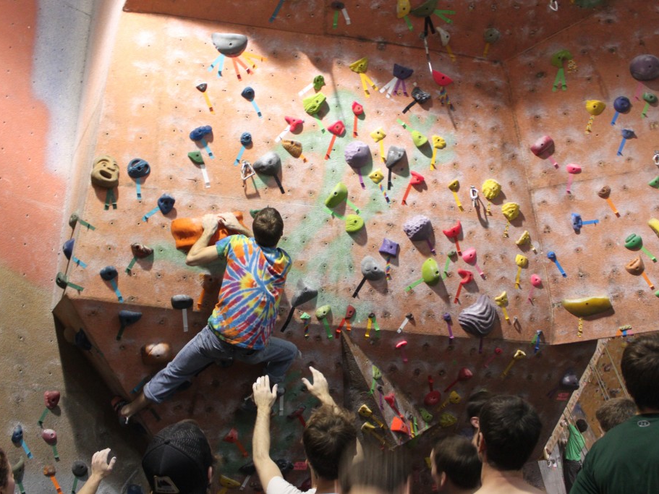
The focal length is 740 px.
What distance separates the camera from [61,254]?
4.18 m

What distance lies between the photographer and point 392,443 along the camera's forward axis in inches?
175

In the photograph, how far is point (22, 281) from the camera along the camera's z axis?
161 inches

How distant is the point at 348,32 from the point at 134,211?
1.81 m

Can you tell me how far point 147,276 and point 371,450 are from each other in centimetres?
178

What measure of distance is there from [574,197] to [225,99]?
7.50 feet

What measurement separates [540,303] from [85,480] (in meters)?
2.87

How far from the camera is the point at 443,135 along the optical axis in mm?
4711

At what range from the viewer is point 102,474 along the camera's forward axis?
316cm

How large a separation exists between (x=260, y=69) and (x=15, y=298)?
1912 millimetres

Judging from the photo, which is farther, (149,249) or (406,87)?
(406,87)

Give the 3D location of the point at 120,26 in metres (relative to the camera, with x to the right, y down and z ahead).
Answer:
(-1.21, -1.28, 4.31)

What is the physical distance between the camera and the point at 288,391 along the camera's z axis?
4.28 m

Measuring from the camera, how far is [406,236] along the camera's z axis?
448cm

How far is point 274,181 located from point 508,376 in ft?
6.26

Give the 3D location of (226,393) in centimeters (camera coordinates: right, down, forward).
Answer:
(-58, 82, 416)

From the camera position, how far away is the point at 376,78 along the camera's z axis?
4.72m

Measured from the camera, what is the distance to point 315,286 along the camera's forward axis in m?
4.25

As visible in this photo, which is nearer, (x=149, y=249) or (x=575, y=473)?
(x=149, y=249)

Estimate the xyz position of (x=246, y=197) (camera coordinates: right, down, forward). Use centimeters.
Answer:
(-47, -28, 421)
